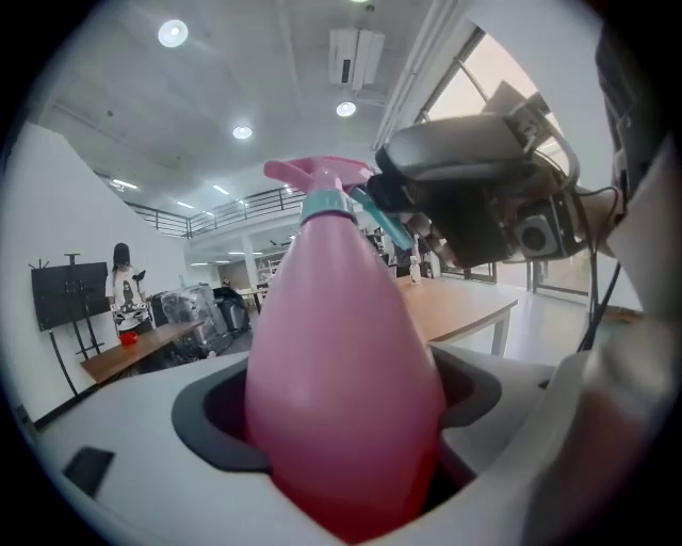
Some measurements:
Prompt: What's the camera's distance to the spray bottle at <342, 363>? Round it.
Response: 4 cm

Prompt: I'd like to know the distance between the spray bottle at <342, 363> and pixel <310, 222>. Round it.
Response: 7 cm

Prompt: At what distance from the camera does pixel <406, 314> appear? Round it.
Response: 6 cm

